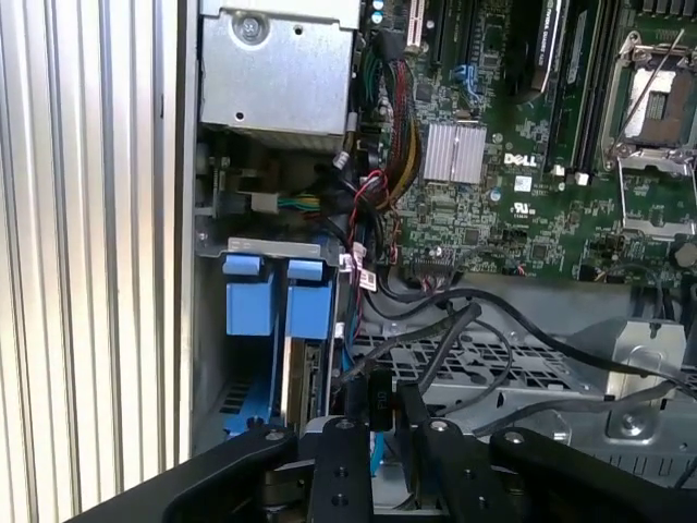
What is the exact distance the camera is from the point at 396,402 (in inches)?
5.71

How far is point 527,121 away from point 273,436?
0.313 m

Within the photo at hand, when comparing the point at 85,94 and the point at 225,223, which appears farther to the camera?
the point at 85,94

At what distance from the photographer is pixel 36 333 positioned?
36.0 centimetres

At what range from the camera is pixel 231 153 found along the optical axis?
220 mm

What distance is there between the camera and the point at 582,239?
13.84 inches

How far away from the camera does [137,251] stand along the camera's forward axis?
0.353 metres

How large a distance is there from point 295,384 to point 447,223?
0.185m

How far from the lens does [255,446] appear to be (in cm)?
10.1

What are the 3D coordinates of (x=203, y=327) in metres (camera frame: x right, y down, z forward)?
(-0.077, 0.032, 0.229)

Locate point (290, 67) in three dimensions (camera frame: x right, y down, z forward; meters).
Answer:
(-0.024, -0.085, 0.181)

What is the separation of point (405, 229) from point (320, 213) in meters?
0.088

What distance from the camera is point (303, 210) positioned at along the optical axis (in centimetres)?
27.9

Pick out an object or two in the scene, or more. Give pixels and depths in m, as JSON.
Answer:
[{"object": "perforated metal bracket", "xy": [523, 369], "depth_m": 0.316}, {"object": "grey drive cage", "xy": [208, 360], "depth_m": 0.250}]

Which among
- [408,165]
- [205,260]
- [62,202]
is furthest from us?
[62,202]

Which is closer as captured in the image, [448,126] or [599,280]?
[448,126]

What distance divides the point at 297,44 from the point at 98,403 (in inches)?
13.81

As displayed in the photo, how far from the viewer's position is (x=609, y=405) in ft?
0.825
